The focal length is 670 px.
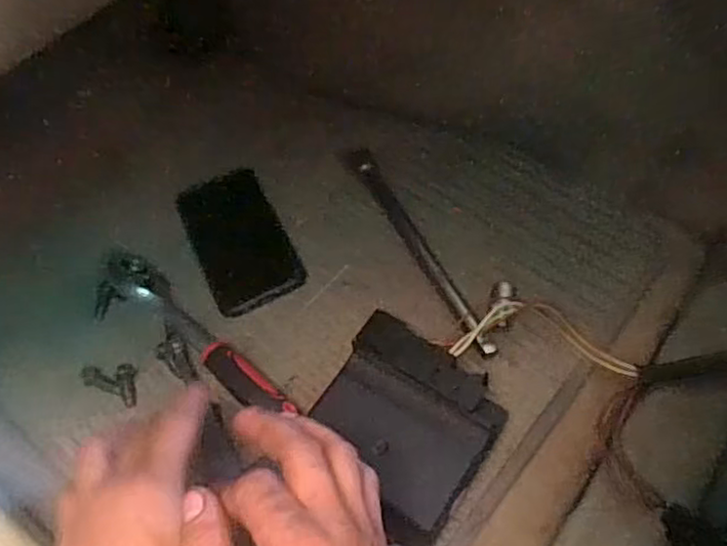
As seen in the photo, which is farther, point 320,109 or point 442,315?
point 320,109

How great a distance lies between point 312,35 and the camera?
0.638 m

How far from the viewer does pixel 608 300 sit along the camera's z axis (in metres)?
0.551

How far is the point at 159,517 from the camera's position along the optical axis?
1.193ft

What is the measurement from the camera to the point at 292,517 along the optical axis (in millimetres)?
320

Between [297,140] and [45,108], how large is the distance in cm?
22.2

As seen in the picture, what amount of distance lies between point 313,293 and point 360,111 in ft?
0.602

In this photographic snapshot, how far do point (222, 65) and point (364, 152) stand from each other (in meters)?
0.156

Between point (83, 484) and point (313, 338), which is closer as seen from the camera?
point (83, 484)

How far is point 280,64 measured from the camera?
0.648 meters

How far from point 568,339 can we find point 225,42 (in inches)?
16.31

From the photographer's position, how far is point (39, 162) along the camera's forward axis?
2.092 feet

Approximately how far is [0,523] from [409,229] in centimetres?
37.3

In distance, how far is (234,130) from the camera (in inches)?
26.02

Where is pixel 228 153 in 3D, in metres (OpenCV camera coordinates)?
(-0.127, -0.116, 0.665)

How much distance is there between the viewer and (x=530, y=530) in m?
0.488

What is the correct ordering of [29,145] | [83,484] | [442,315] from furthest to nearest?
1. [29,145]
2. [442,315]
3. [83,484]

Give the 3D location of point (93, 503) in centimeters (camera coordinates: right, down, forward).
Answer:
(-14.2, 12.2, 37.9)

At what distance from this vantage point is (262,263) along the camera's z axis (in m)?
0.627

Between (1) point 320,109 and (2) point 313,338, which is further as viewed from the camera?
(1) point 320,109

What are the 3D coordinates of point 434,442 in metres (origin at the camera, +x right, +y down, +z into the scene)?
(0.053, 0.122, 0.488)

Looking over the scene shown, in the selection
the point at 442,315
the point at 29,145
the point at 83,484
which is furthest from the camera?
the point at 29,145

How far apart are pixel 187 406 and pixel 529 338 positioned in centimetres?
27.8
